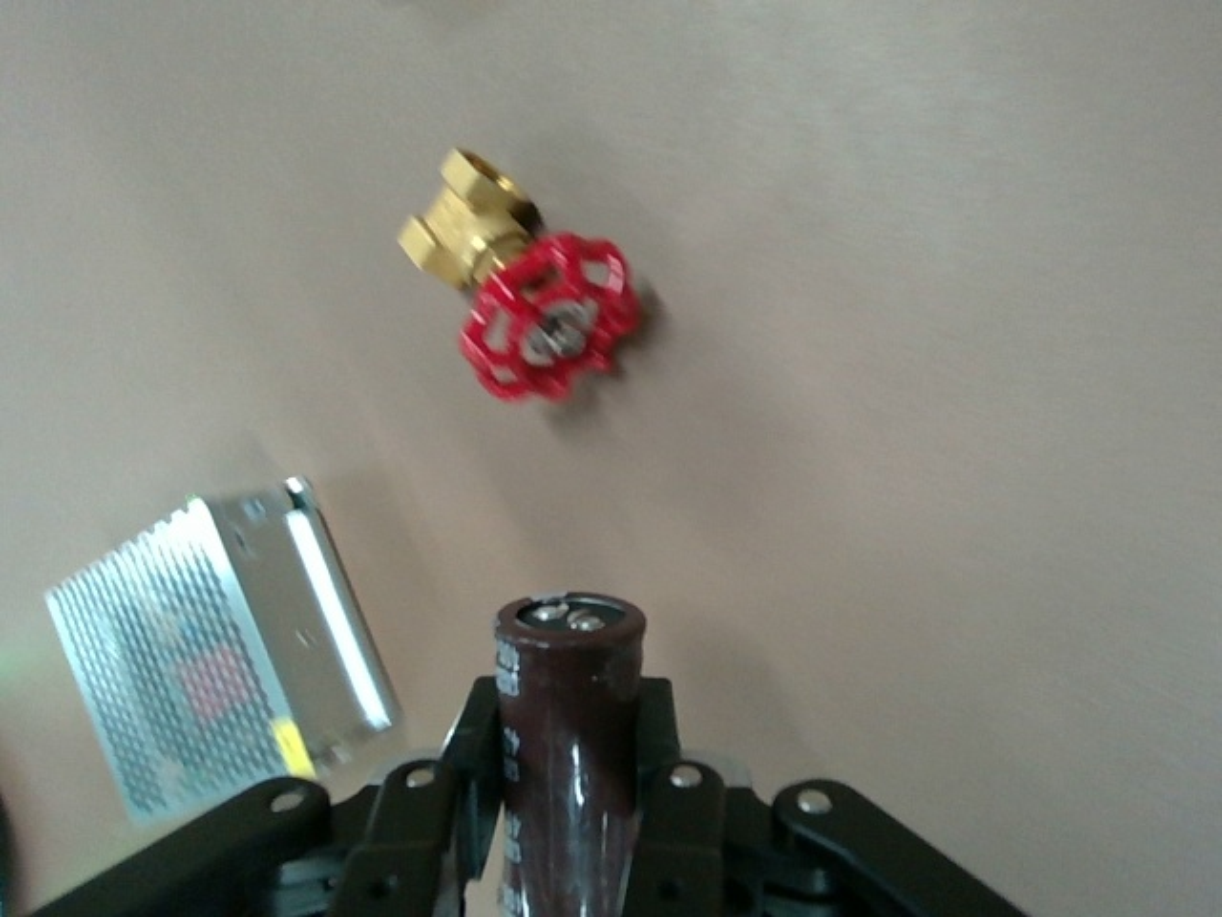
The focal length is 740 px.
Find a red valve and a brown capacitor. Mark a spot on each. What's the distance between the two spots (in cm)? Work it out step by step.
Red valve: pixel (548, 319), depth ≈ 18.9 cm
Brown capacitor: pixel (569, 644), depth ≈ 13.4 cm
Gap across the image ≈ 7.0 cm
Depth gap = 18.9 − 13.4 = 5.5 cm
Distance = √(gap across the image² + depth gap²) = √(7.0² + 5.5²) = 8.9 cm
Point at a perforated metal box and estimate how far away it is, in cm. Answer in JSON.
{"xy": [218, 644], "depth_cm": 25.3}
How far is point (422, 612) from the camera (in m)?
0.26
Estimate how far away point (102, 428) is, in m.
0.33
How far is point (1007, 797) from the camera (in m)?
0.19
